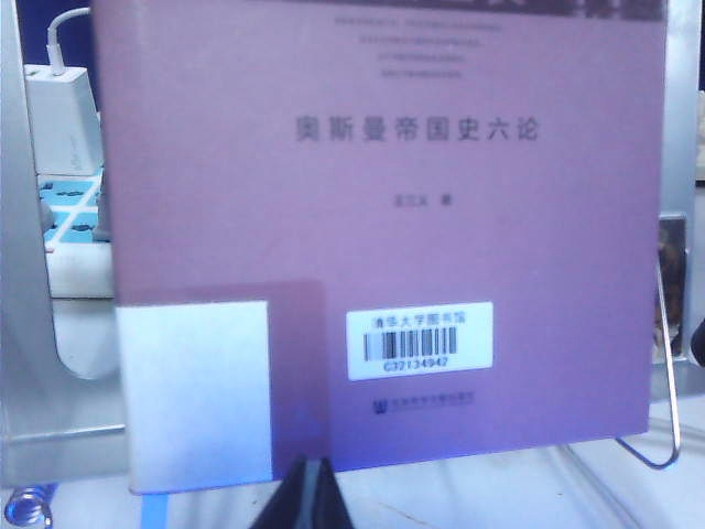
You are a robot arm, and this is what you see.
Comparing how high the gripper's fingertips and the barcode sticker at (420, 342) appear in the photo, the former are lower.
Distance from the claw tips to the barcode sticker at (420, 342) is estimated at 2 in.
